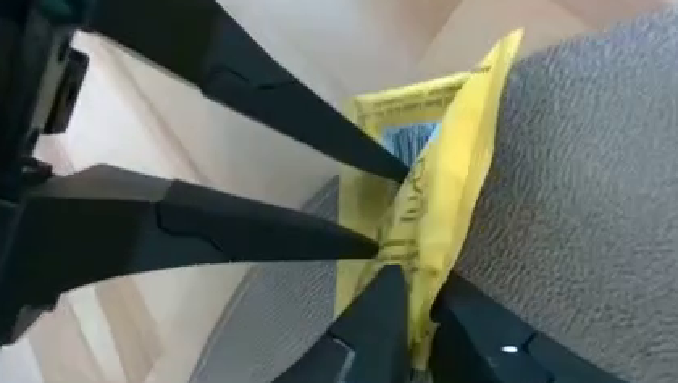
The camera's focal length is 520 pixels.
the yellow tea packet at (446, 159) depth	0.102 metres
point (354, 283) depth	0.139 metres
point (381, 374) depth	0.063 metres
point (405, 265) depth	0.102 metres
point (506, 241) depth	0.121 metres
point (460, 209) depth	0.098 metres
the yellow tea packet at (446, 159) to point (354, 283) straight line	0.051 metres
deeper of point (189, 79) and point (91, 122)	Point (91, 122)
